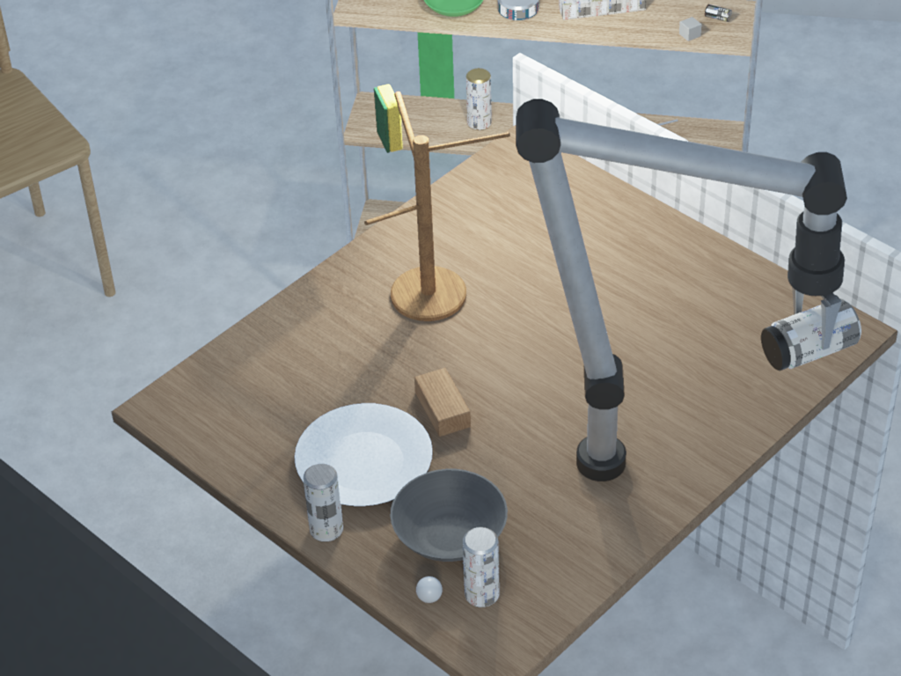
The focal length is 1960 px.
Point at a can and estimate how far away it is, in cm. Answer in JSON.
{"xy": [480, 567], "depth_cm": 292.3}
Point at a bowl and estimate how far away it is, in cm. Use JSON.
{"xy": [446, 511], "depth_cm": 312.8}
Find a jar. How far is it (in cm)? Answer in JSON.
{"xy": [806, 337], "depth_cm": 293.7}
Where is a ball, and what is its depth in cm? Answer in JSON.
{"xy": [428, 590], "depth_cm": 297.8}
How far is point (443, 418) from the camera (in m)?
3.226
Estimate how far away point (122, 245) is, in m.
4.992
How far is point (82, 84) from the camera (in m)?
5.479
